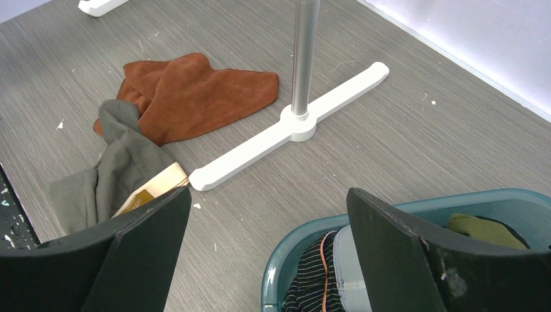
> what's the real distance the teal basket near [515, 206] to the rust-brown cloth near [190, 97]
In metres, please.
0.448 m
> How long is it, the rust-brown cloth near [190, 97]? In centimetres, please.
23.3 cm
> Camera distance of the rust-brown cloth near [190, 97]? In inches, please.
17.0 in
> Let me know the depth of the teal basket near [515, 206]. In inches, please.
12.6 in
